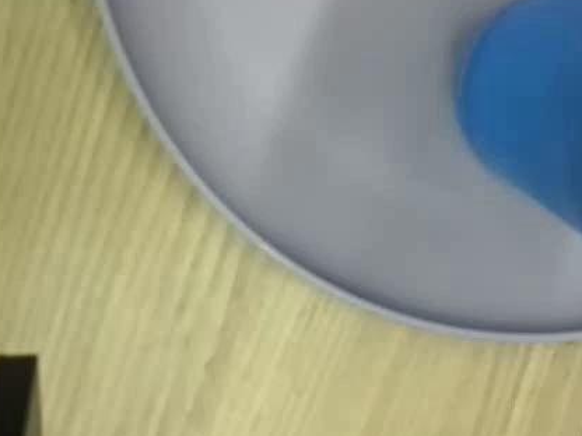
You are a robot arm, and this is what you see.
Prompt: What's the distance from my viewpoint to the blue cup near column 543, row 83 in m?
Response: 0.235m

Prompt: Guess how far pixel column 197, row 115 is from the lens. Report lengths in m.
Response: 0.293m

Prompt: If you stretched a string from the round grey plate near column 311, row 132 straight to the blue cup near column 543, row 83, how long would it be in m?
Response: 0.084m

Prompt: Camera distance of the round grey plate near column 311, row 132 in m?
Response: 0.303m

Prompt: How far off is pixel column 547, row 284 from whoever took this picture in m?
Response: 0.323m

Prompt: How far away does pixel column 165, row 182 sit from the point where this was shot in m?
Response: 0.299m

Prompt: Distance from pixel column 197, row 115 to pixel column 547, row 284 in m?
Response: 0.117m

